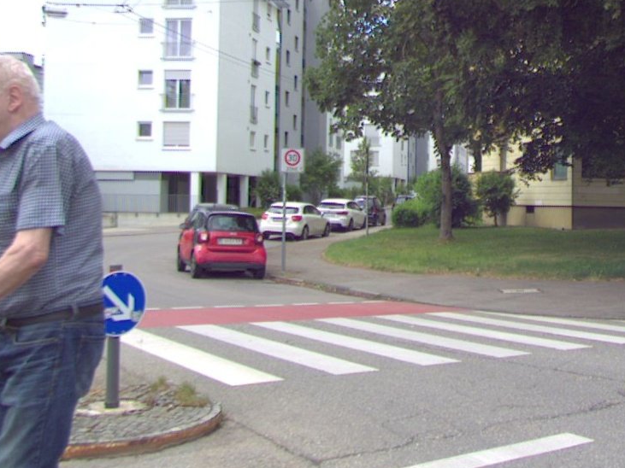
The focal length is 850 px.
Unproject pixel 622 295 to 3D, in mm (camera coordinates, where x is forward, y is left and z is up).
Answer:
(14704, -5549, -1074)

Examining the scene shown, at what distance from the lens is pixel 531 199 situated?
112ft

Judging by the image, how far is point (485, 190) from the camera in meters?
34.2

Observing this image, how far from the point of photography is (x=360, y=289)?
16.8m

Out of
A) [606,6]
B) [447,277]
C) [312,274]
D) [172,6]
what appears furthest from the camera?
[172,6]

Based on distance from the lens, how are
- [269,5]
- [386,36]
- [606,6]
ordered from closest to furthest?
[606,6]
[386,36]
[269,5]

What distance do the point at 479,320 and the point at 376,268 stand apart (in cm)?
890

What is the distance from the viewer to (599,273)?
17.8 meters

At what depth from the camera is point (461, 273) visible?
61.7 feet

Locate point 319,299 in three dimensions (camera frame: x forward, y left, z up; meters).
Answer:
(15.12, -0.15, -1.09)

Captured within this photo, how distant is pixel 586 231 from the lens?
28.6 meters

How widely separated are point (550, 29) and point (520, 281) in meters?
4.92

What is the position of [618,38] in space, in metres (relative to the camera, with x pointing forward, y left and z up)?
(14.89, -5.63, 3.46)

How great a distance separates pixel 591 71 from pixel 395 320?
38.2ft

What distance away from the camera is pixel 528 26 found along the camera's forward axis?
1611 centimetres

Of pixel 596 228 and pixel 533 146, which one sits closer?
pixel 533 146

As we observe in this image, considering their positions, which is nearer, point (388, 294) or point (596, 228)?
point (388, 294)

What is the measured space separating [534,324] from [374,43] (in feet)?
58.5

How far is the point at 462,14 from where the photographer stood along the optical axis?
56.8 ft

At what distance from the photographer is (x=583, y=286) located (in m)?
15.8

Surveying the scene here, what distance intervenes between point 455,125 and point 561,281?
11572 millimetres

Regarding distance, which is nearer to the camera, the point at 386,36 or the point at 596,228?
the point at 386,36

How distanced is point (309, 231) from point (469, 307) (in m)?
20.2
